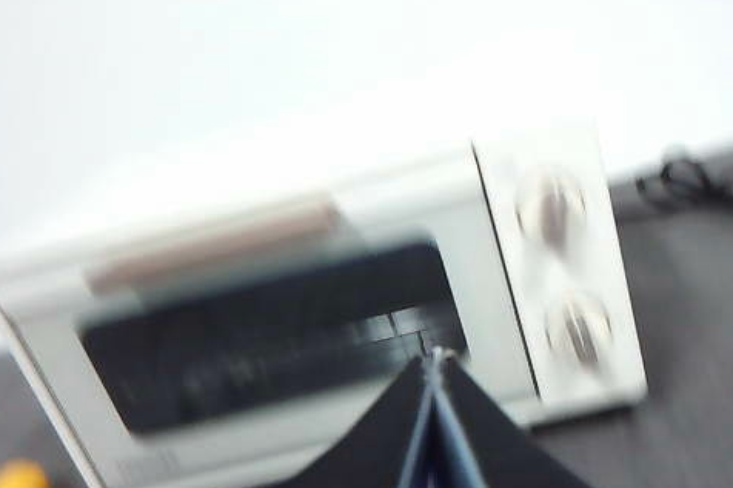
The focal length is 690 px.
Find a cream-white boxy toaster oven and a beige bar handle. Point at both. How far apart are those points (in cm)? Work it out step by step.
Cream-white boxy toaster oven: pixel (202, 353), depth ≈ 42.7 cm
Beige bar handle: pixel (308, 216), depth ≈ 37.1 cm
Difference in the image plane ≈ 11.2 cm
Depth difference = 42.7 − 37.1 = 5.6 cm
Straight-line distance = √(difference in the image plane² + depth difference²) = √(11.2² + 5.6²) = 12.5 cm
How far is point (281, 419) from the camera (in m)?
0.441
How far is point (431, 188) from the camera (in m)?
0.378
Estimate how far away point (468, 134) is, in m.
0.374
